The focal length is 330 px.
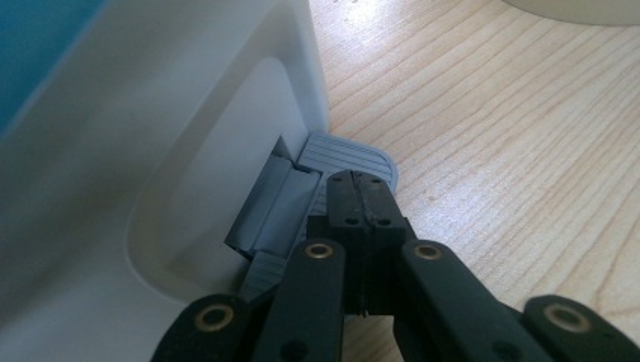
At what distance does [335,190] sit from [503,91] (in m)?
0.10

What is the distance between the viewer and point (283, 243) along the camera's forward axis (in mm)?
117

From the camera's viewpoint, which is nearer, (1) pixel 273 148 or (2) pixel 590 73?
(1) pixel 273 148

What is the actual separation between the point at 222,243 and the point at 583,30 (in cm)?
18.7

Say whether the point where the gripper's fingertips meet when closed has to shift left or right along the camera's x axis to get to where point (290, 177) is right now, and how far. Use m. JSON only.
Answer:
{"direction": "left", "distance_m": 0.021}

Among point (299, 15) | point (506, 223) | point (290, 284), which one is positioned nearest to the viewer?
point (290, 284)

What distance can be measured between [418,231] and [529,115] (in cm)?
7.1

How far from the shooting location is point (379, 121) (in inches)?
5.96

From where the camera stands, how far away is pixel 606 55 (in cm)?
14.4

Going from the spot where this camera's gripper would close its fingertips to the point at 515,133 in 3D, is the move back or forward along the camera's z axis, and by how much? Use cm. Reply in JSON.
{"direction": "forward", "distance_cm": 2.3}

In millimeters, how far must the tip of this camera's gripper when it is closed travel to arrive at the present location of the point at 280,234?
31

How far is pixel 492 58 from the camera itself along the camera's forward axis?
15.6 centimetres

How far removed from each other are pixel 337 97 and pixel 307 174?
5.4 centimetres

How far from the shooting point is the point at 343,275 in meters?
0.06

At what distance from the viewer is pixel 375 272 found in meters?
0.08

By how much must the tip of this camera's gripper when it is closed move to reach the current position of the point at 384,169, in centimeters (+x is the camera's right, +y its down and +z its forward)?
(1.5, -0.6, 1.6)

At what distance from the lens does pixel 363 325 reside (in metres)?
0.11

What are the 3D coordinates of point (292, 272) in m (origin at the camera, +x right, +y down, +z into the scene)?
(-0.005, 0.018, 0.064)

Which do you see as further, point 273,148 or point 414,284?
point 273,148

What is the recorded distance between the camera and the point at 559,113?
0.14m

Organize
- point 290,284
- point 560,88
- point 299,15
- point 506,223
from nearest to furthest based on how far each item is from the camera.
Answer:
point 290,284
point 299,15
point 506,223
point 560,88

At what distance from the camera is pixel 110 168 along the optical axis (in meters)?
0.05

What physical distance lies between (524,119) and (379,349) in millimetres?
109

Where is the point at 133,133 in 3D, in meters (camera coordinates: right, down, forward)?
(-0.030, -0.008, 0.053)

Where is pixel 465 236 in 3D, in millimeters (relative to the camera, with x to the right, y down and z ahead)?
(53, 20, 119)

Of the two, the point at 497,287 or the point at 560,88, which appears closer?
the point at 497,287

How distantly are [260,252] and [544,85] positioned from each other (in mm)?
140
